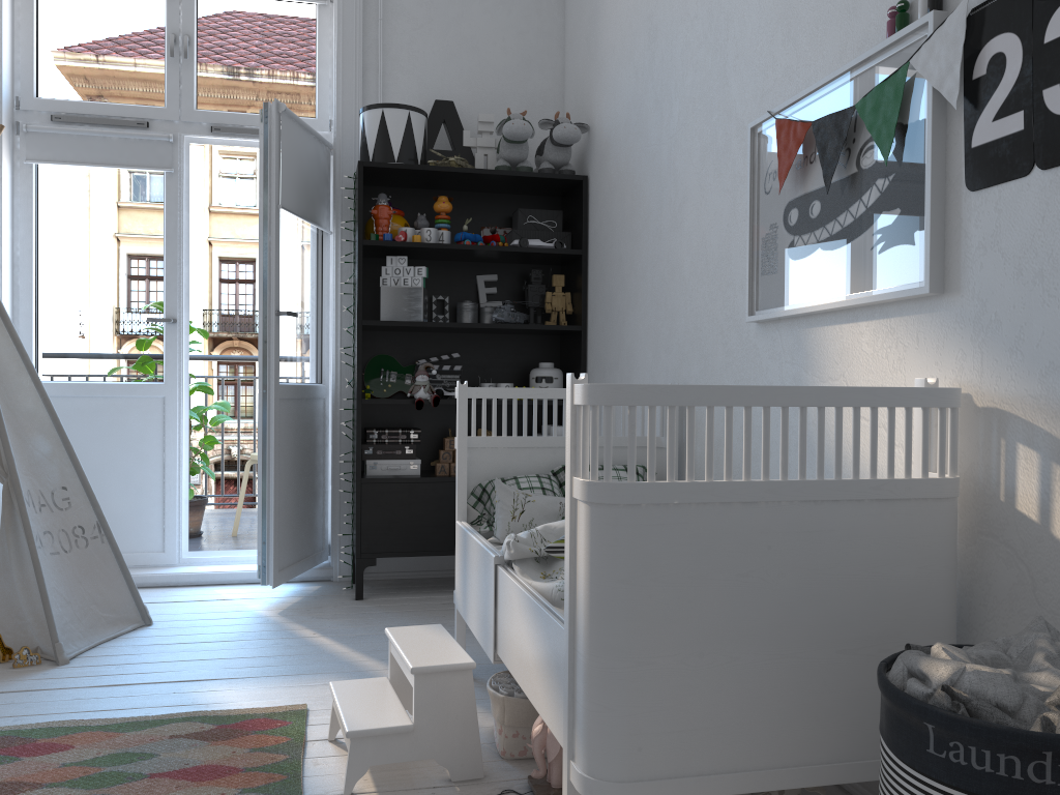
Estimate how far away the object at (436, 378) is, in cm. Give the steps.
Edge pixels: (414, 375), (460, 375)
True size: about 18.8 cm
Apparent size = 460 - 414 = 46 px
Focal length: about 920 px
Depth = focal length * true size / apparent size = 920 * 18.8 / 46 = 376.0 cm
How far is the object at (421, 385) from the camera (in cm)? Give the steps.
Edge pixels: (421, 360), (432, 406)
True size: about 18.2 cm
Apparent size = sqrt((432 - 421)^2 + (406 - 360)^2) = 47 px
Depth = focal length * true size / apparent size = 920 * 18.2 / 47 = 356.3 cm
